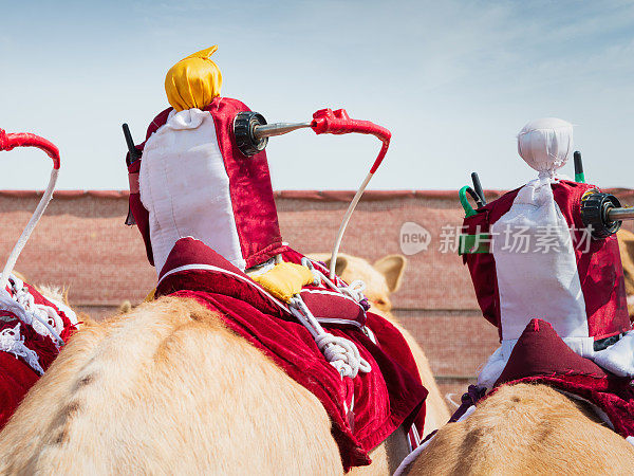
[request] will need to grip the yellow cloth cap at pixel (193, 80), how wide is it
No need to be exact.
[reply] about 0.1 meters
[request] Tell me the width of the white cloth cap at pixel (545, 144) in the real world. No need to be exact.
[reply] about 0.1 meters
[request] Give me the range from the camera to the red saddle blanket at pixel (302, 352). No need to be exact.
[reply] about 1.9 meters
